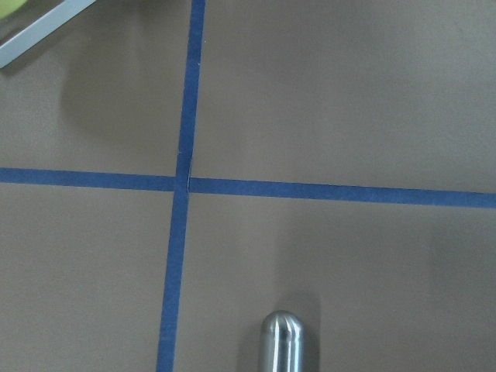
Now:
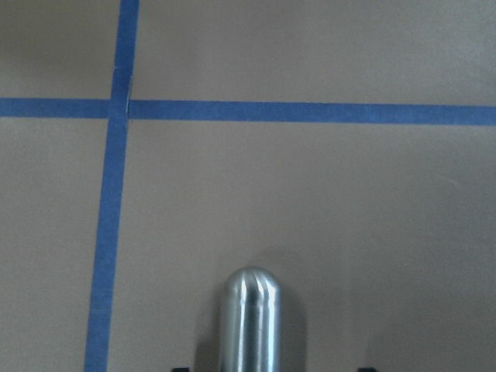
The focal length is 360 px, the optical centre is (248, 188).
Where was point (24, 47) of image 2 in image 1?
[109, 133]
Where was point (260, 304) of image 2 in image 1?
[289, 340]
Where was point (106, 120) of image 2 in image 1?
[172, 192]
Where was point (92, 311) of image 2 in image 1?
[161, 338]
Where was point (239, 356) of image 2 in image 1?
out of view
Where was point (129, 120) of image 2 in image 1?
[189, 193]
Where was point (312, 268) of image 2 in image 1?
[325, 311]
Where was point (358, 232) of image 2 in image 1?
[359, 284]
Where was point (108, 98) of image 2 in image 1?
[174, 175]
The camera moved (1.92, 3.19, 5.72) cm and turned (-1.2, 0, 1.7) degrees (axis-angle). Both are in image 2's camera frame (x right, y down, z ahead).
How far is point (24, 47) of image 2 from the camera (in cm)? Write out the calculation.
In image 1: (109, 133)
Lens distortion: small
With the camera's turn undone = (109, 133) rotated by (1.2, 0, -1.7) degrees = (107, 129)
Parallax in x = 107 - 24 = 83 px
Pixels from centre = 107 - 248 = -141 px
Depth = (focal length * move right - pixels from centre * move ahead) / parallax = (360 * 1.92 - (-141) * 5.72) / 83 = (691.2 - (-806.52)) / 83 = 1497.72 / 83 = 18.0 cm
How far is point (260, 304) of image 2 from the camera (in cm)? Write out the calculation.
In image 1: (289, 340)
Lens distortion: small
With the camera's turn undone = (289, 340) rotated by (1.2, 0, -1.7) degrees = (293, 330)
Parallax in x = 293 - 260 = 33 px
Pixels from centre = 293 - 248 = 45 px
Depth = (focal length * move right - pixels from centre * move ahead) / parallax = (360 * 1.92 - 45 * 5.72) / 33 = (691.2 - 257.4) / 33 = 433.8 / 33 = 13.1 cm
